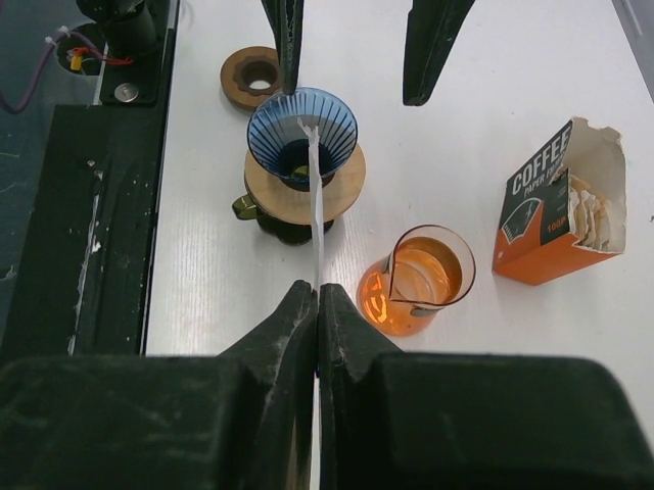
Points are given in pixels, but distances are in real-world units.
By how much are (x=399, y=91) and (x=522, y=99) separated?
0.597 ft

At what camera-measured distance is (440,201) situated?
19.83 inches

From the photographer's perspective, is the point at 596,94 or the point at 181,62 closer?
the point at 181,62

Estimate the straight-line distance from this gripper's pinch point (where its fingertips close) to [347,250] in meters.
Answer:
0.32

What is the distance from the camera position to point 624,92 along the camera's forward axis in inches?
23.46

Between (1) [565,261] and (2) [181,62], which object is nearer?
(1) [565,261]

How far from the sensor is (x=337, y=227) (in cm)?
48.0

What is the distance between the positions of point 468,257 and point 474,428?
13.20 inches

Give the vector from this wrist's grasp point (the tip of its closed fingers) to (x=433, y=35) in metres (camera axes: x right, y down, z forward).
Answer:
(0.048, -0.105, 0.017)

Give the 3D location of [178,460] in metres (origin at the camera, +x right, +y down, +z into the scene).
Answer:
(-0.010, 0.016, 0.028)

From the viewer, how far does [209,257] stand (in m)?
0.45

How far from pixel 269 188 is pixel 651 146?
554mm

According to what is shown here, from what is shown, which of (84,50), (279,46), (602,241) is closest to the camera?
(279,46)

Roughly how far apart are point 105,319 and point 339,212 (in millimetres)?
270

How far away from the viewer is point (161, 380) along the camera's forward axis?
32 millimetres

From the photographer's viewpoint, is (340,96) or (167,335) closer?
(167,335)

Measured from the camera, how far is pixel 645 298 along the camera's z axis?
0.48 metres

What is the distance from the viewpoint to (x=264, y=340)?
0.09 meters

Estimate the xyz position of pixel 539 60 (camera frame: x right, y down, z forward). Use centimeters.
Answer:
(32.7, -27.6, 60.4)

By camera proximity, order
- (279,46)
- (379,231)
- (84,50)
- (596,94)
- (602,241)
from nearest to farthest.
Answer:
(279,46) < (602,241) < (379,231) < (84,50) < (596,94)

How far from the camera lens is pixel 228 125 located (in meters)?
0.52

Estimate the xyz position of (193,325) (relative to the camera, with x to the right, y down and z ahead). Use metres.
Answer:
(-0.139, 0.089, 0.426)

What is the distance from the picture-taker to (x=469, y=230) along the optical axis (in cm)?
49.3

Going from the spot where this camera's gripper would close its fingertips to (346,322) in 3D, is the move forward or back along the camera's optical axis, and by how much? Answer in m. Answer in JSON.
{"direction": "back", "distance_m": 0.048}

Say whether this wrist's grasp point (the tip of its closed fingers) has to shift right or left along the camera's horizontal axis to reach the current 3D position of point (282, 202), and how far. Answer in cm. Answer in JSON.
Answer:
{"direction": "left", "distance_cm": 3.7}

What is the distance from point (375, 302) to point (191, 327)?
19.6 cm

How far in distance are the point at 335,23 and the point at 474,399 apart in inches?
25.84
